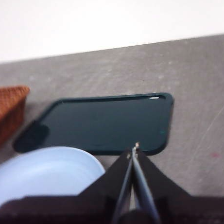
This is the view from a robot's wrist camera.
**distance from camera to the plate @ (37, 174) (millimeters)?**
Approximately 323 millimeters.

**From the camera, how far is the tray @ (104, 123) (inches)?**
That's 15.0 inches.

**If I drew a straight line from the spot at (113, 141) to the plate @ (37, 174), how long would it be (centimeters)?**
I'd say 11.7 centimeters.

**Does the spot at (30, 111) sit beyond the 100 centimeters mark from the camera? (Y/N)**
N

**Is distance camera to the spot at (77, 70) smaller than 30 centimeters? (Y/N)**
N

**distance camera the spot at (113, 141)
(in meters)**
0.335 meters.

